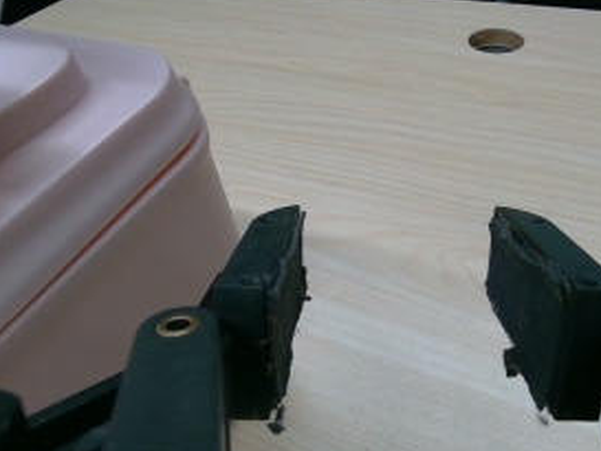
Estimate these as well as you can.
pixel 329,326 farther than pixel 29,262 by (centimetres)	13.0
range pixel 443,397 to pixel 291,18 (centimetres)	42.3
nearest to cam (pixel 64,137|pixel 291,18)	pixel 64,137
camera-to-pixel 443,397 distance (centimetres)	20.4
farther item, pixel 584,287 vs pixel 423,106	pixel 423,106
